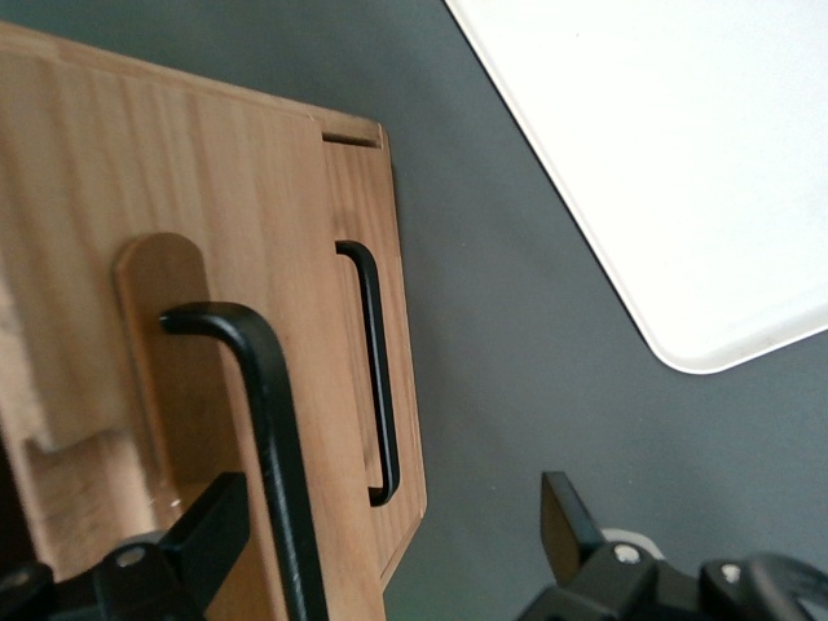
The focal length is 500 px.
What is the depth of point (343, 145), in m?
0.32
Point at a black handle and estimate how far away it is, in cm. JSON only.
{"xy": [355, 251], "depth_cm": 29.2}
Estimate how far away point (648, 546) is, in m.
0.41
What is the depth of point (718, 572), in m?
0.09
